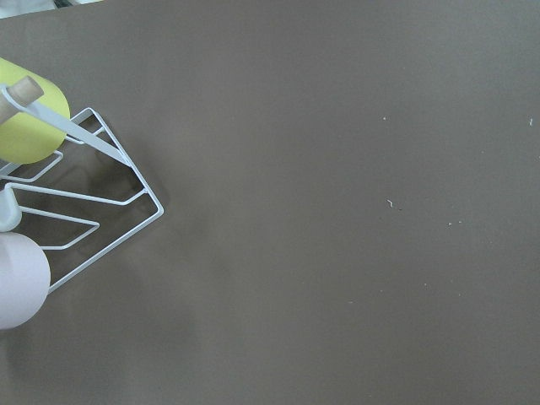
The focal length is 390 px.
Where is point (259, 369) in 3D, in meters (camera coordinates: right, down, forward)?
(-0.010, 0.156, 0.371)

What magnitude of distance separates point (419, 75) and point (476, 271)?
20.2 centimetres

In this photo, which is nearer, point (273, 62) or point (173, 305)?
point (173, 305)

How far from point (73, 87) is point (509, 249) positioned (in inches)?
18.34

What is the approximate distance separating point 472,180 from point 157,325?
33.8cm

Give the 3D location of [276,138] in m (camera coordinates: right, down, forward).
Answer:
(0.006, -0.067, 0.396)

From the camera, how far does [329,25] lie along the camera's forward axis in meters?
0.409

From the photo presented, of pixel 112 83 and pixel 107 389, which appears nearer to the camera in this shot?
pixel 107 389

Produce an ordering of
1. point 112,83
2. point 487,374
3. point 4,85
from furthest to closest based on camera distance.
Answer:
point 112,83
point 487,374
point 4,85

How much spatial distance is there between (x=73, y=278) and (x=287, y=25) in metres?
0.335

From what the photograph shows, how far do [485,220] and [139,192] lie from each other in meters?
0.338

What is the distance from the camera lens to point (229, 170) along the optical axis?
0.393m

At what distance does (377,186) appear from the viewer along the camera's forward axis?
0.388m

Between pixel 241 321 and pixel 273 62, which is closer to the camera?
pixel 241 321

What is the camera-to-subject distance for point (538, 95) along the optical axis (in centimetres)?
39.5

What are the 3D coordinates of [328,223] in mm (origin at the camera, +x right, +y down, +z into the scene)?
(57, 18, 385)

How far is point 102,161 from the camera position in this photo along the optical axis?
1.299 ft

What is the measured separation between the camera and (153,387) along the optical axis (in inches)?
14.61

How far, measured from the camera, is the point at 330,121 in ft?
1.302

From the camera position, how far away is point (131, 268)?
0.385 m

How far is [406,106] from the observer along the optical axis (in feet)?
1.302

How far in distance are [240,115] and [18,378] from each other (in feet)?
1.099

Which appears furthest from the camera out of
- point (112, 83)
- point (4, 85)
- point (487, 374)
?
point (112, 83)
